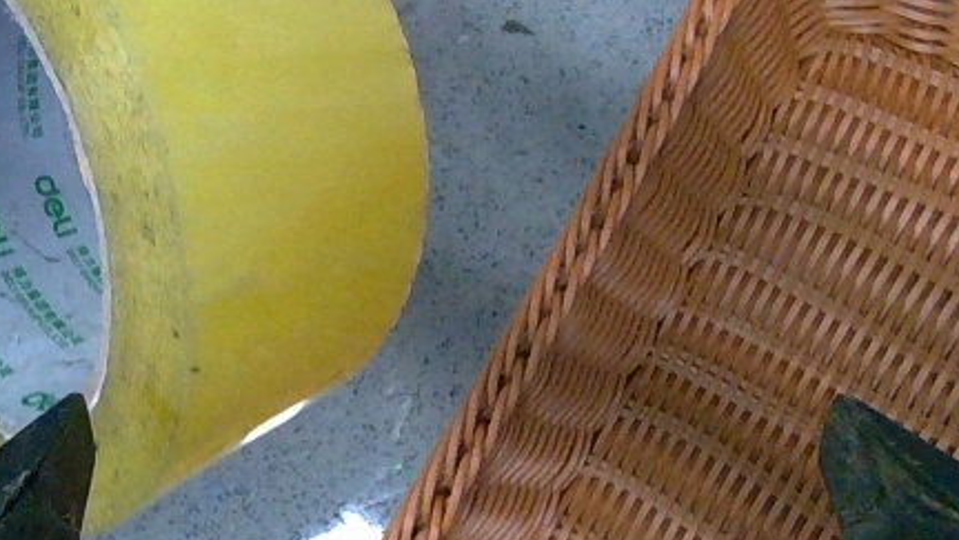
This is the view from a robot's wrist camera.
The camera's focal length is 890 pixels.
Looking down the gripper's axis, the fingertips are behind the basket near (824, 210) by 186 mm.
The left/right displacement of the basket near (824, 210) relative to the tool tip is 148 mm to the right.
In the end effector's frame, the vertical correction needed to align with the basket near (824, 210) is 77 mm down.
